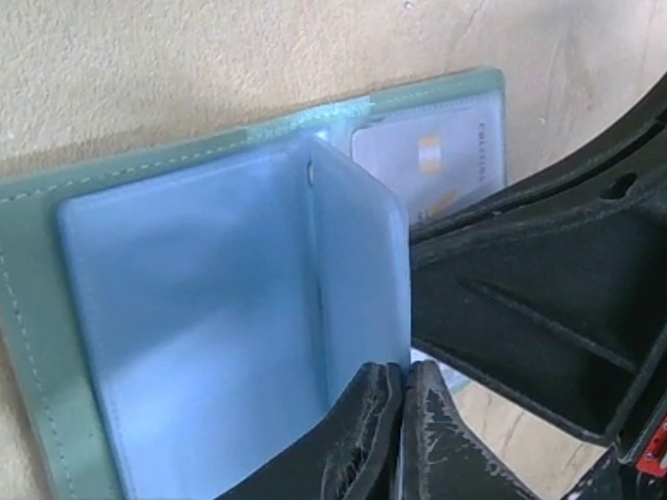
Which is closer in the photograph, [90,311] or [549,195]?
[90,311]

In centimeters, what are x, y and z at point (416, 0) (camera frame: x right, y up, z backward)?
(2.4, 7.1, -20.9)

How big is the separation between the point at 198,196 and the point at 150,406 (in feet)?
0.158

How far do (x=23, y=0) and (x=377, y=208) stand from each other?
2.97 inches

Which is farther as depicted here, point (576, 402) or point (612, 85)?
point (612, 85)

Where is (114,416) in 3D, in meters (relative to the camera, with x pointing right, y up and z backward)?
(-0.047, -0.036, -0.168)

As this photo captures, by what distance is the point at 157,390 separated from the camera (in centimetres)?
17.3

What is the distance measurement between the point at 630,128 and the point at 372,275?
7.6 cm

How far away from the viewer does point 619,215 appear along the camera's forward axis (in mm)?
162

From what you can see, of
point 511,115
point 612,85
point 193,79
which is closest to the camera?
point 193,79

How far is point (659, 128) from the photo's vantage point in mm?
168

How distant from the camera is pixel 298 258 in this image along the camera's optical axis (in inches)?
7.50

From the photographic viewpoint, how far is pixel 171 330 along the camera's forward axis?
173 millimetres

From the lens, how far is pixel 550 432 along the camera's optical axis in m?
0.308

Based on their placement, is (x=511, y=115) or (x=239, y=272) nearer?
(x=239, y=272)

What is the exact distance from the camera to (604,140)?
18.2cm

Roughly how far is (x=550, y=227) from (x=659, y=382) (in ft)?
0.145

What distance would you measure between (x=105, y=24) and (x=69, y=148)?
0.084 ft

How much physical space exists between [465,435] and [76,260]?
0.091 m

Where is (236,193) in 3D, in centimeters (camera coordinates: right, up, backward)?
(-2.2, 1.3, -17.7)

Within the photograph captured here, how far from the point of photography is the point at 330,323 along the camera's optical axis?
0.190 metres

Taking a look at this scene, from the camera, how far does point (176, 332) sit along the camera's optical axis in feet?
0.570

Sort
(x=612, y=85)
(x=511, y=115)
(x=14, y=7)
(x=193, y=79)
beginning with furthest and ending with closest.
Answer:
(x=612, y=85)
(x=511, y=115)
(x=193, y=79)
(x=14, y=7)
